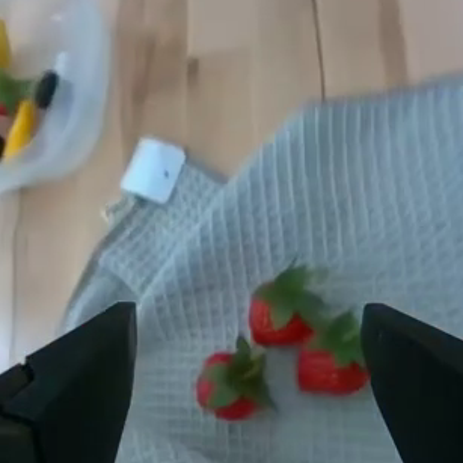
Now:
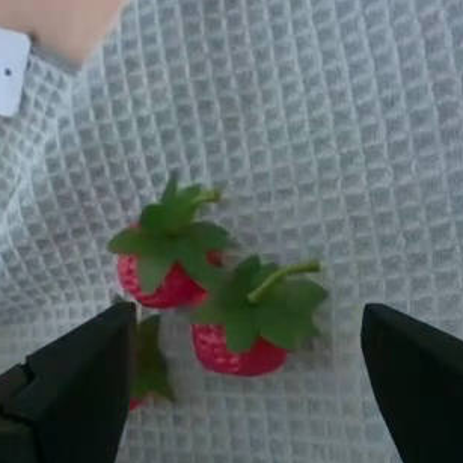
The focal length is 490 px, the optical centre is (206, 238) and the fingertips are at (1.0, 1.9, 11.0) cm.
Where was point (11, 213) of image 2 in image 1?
[167, 269]
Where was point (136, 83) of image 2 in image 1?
[270, 195]
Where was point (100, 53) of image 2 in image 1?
[247, 172]
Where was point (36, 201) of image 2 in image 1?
[188, 263]
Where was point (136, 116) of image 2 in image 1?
[268, 216]
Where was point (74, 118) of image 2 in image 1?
[224, 212]
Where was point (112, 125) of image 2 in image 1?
[250, 220]
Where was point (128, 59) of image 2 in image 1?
[266, 179]
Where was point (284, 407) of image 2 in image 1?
[357, 425]
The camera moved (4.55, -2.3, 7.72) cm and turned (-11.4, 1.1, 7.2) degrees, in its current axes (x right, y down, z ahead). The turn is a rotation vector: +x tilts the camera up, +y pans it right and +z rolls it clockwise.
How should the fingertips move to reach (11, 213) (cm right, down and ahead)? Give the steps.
In image 1: (167, 269)
Lens distortion: small
Without the rotation = (167, 269) rotated by (11.4, -1.1, -7.2) degrees = (155, 177)
Disparity in x = 155 - 11 = 144 px
Pixels from centre = 155 - 206 = -51 px
Depth = (focal length × move right - pixels from centre × move ahead) / disparity = (490 × 4.55 - (-51) × 7.72) / 144 = (2229.5 - (-393.72)) / 144 = 2623.22 / 144 = 18.2 cm
Right of the camera = (x - centre x) × depth / focal length = (11 - 206) × 18.2 / 490 = -7.2 cm
Down from the camera = (y - centre y) × depth / focal length = (213 - 238) × 18.2 / 490 = -0.9 cm
Offset = (right, down, depth) - fingertips = (-7.2, -0.9, 18.2) - (1.0, 1.9, 11.0) = (-8.2, -2.8, 7.2) cm
If I closed now, would that point be between the fingertips? no
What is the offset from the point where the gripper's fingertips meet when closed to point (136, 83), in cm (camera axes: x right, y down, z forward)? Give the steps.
In image 1: (270, 195)
Lens distortion: small
Without the rotation = (270, 195) rotated by (11.4, -1.1, -7.2) degrees = (250, 87)
Disparity in x = 250 - 136 = 114 px
Pixels from centre = 250 - 206 = 44 px
Depth = (focal length × move right - pixels from centre × move ahead) / disparity = (490 × 4.55 - 44 × 7.72) / 114 = (2229.5 - 339.68) / 114 = 1889.82 / 114 = 16.6 cm
Right of the camera = (x - centre x) × depth / focal length = (136 - 206) × 16.6 / 490 = -2.4 cm
Down from the camera = (y - centre y) × depth / focal length = (83 - 238) × 16.6 / 490 = -5.3 cm
Offset = (right, down, depth) - fingertips = (-2.4, -5.3, 16.6) - (1.0, 1.9, 11.0) = (-3.4, -7.2, 5.6) cm
If I closed now, would that point be between the fingertips? no
